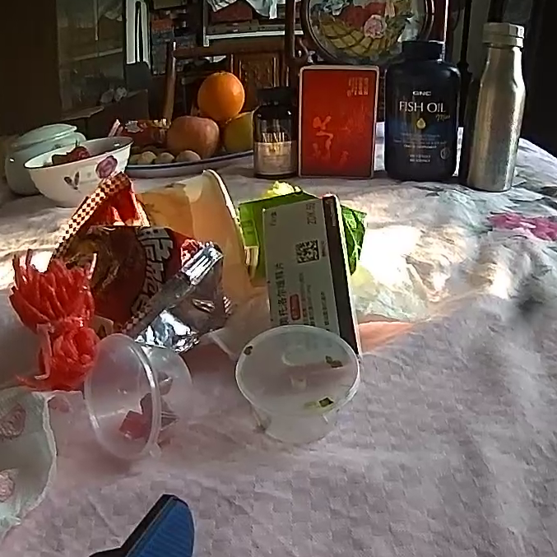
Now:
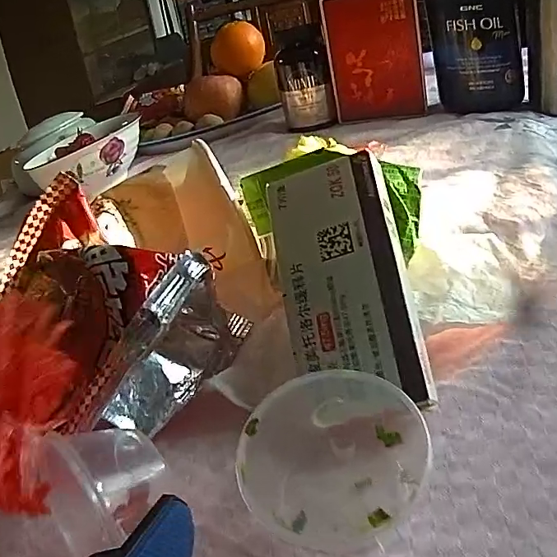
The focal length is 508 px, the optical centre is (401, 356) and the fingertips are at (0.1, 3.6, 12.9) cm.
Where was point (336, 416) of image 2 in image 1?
[296, 359]
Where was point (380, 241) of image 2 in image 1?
[337, 256]
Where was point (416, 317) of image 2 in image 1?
[354, 307]
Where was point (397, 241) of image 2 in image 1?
[347, 259]
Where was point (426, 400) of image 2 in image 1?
[357, 353]
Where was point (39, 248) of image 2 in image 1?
[92, 223]
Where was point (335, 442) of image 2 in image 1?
[293, 377]
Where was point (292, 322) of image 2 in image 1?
[272, 299]
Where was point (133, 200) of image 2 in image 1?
[156, 205]
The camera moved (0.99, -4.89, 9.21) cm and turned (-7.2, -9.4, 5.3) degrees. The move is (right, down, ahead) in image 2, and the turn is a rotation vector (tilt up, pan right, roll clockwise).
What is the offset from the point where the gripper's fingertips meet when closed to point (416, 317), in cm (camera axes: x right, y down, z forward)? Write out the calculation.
In image 1: (354, 307)
Lens distortion: small
Corrected for the turn = (354, 307) rotated by (7.2, 9.4, -5.3) degrees = (430, 242)
Disparity in y = 242 - 317 = -75 px
Pixels from centre = 242 - 356 = -114 px
Depth = (focal length * move down - pixels from centre * move ahead) / disparity = (508 * (-4.89) - (-114) * 9.21) / (-75) = (-2484.12 - (-1049.94)) / (-75) = -1434.18 / (-75) = 19.1 cm
Right of the camera = (x - centre x) * depth / focal length = (416 - 401) * 19.1 / 508 = 0.6 cm
Down from the camera = (y - centre y) * depth / focal length = (317 - 356) * 19.1 / 508 = -1.5 cm
Offset = (right, down, depth) - fingertips = (0.6, -1.5, 19.1) - (0.1, 3.6, 12.9) = (0.5, -5.1, 6.2) cm
Between the fingers? no
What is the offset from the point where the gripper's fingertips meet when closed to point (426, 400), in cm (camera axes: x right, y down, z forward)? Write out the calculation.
In image 1: (357, 353)
Lens distortion: small
Corrected for the turn = (357, 353) rotated by (7.2, 9.4, -5.3) degrees = (437, 289)
Disparity in y = 289 - 400 = -111 px
Pixels from centre = 289 - 356 = -67 px
Depth = (focal length * move down - pixels from centre * move ahead) / disparity = (508 * (-4.89) - (-67) * 9.21) / (-111) = (-2484.12 - (-617.07)) / (-111) = -1867.05 / (-111) = 16.8 cm
Right of the camera = (x - centre x) * depth / focal length = (426 - 401) * 16.8 / 508 = 0.8 cm
Down from the camera = (y - centre y) * depth / focal length = (400 - 356) * 16.8 / 508 = 1.5 cm
Offset = (right, down, depth) - fingertips = (0.8, 1.5, 16.8) - (0.1, 3.6, 12.9) = (0.7, -2.1, 3.9) cm
Between the fingers? no
